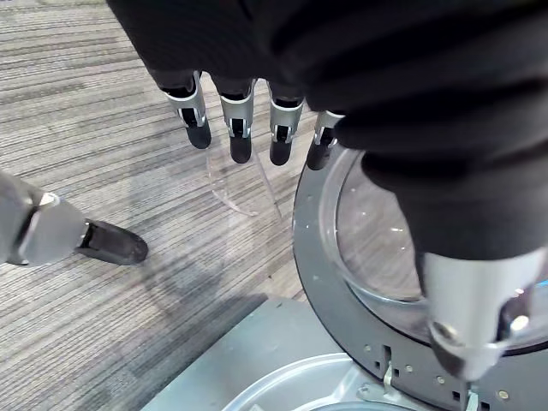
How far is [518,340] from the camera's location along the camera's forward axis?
221 mm

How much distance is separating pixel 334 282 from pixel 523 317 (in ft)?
0.969

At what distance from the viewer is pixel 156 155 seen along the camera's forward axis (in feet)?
1.835

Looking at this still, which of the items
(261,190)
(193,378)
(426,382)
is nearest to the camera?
(426,382)

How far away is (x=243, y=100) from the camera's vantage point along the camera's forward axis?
0.146 m

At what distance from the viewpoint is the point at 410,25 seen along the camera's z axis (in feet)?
0.143

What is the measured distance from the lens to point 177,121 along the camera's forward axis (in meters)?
0.592

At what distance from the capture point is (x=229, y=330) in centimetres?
60.1

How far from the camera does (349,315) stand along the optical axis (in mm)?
345

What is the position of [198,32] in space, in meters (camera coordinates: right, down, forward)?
(-0.023, -0.051, 0.072)

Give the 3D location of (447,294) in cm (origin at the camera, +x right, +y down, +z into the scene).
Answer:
(4.4, 2.1, 6.8)

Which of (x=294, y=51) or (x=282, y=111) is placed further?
(x=282, y=111)

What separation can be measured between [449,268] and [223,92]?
0.130m

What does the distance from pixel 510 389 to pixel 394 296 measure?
0.120 m

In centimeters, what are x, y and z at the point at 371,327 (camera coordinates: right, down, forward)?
(11.3, 14.3, 32.6)

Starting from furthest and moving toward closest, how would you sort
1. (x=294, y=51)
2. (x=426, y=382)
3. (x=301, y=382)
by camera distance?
1. (x=301, y=382)
2. (x=426, y=382)
3. (x=294, y=51)

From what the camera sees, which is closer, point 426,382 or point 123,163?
point 426,382

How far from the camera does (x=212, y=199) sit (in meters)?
0.618

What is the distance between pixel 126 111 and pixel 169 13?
1.891 ft

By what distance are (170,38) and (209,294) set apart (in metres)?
0.576

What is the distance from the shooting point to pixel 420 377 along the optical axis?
0.932 feet

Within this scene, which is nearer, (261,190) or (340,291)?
(340,291)

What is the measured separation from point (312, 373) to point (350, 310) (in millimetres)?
121
